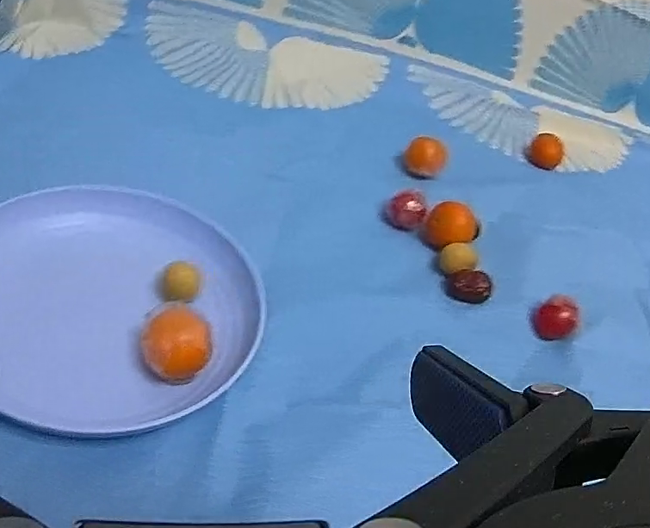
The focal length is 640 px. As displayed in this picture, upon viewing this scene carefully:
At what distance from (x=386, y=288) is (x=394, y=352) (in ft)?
0.198

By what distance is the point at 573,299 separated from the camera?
46.9 cm

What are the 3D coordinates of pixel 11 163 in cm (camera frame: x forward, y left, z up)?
(45.6, 24.3, 7.6)

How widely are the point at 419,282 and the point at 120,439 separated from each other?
0.235 m

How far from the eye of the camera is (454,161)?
0.588 metres

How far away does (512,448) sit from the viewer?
0.267 feet

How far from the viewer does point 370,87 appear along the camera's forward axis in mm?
657

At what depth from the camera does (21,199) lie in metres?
0.387

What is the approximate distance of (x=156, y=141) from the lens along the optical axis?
52.0 centimetres

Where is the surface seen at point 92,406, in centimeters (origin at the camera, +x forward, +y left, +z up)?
(31.5, 11.8, -7.7)

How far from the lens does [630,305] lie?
1.572 feet

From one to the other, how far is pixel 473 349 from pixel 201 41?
17.60 inches

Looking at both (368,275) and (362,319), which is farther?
(368,275)

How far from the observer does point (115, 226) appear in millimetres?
415

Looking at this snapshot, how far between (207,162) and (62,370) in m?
0.241

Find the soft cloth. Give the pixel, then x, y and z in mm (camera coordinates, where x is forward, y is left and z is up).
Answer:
[294, 445], at (330, 13, -95)

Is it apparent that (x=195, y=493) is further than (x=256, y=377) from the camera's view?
No

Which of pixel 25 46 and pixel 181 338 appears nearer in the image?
pixel 181 338

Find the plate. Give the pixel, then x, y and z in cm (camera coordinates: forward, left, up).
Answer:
(3, 272), at (36.2, 19.6, -0.8)
